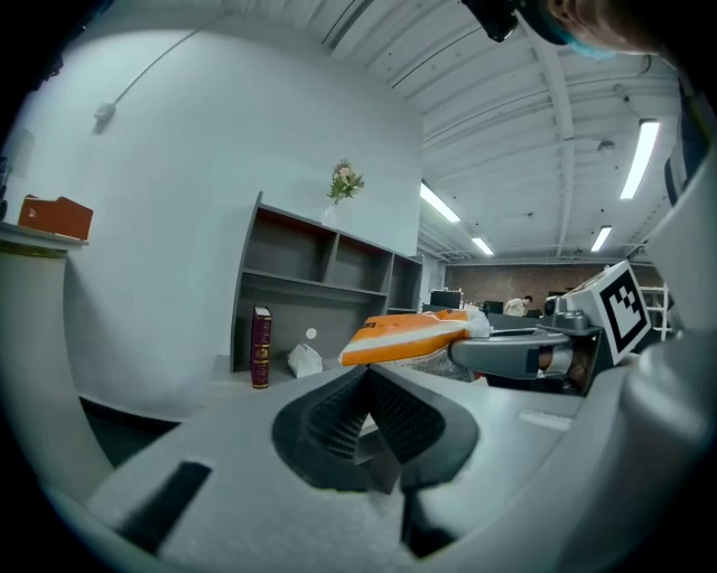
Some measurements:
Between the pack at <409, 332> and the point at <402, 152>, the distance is 4.5 ft.
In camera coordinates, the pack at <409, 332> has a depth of 0.5 ft.
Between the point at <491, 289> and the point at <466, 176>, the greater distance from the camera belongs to the point at <491, 289>.
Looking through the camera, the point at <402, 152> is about 3.4 ft away.
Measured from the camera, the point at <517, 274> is 13.0 ft away.
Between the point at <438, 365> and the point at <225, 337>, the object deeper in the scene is the point at <225, 337>.
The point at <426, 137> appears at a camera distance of 5.0 ft.
